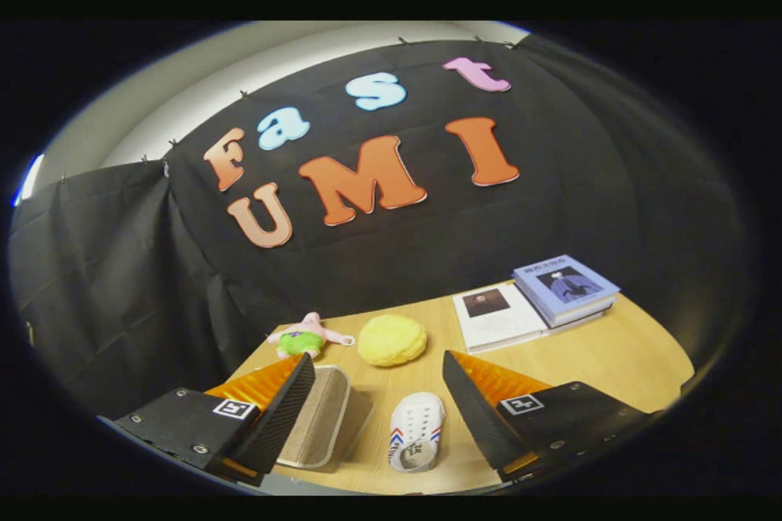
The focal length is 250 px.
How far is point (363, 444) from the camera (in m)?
0.337
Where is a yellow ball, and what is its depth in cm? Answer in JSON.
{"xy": [392, 333], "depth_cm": 51.0}
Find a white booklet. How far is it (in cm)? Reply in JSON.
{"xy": [503, 323], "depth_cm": 50.6}
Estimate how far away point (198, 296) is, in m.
0.973
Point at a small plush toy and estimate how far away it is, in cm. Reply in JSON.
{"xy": [303, 338], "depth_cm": 63.5}
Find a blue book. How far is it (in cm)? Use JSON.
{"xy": [565, 288], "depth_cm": 44.2}
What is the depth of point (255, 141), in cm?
76.4
